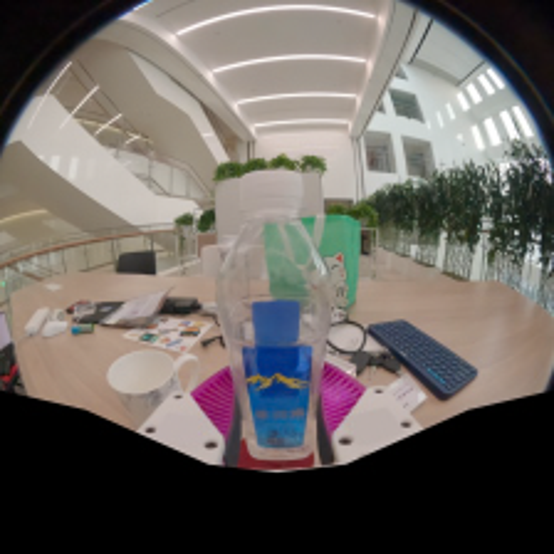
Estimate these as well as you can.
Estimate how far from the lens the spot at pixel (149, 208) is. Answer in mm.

4116

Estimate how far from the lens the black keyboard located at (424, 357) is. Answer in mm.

304

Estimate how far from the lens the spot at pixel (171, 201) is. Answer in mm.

4885

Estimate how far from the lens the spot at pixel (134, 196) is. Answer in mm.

3670

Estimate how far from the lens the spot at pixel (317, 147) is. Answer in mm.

6958

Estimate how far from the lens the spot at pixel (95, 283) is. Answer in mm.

970

